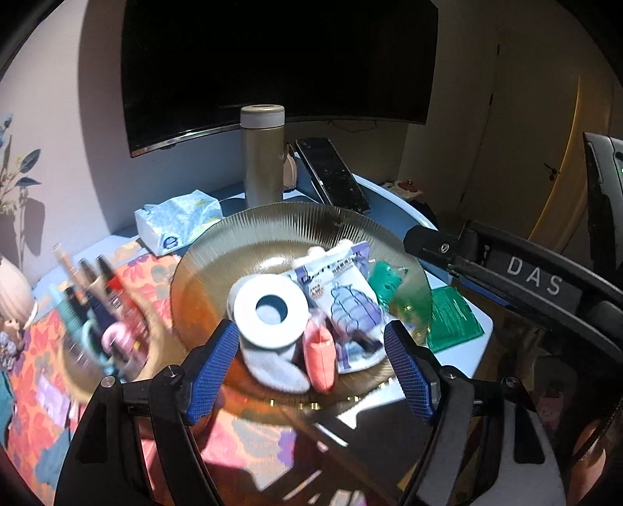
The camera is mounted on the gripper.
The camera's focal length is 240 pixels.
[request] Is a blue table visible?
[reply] yes
